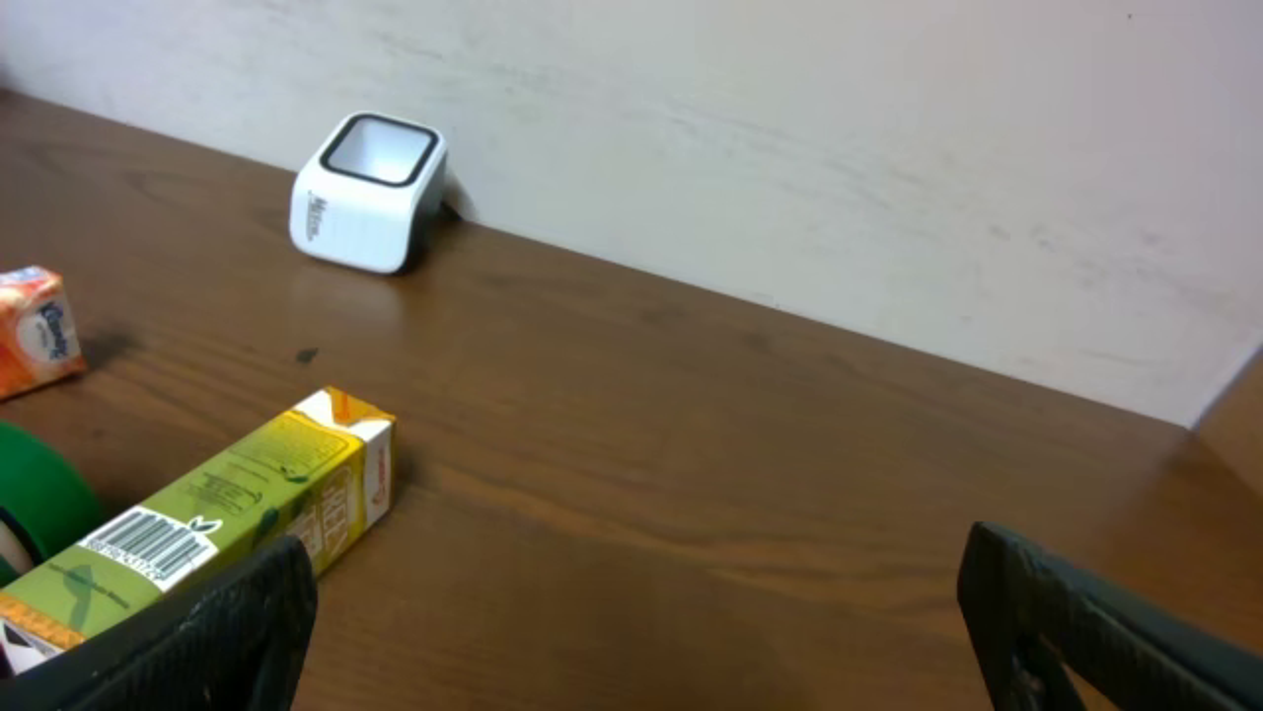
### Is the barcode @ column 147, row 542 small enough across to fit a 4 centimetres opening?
yes

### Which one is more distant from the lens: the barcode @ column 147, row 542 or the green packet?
the green packet

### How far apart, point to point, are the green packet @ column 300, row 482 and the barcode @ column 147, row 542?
4.8 centimetres

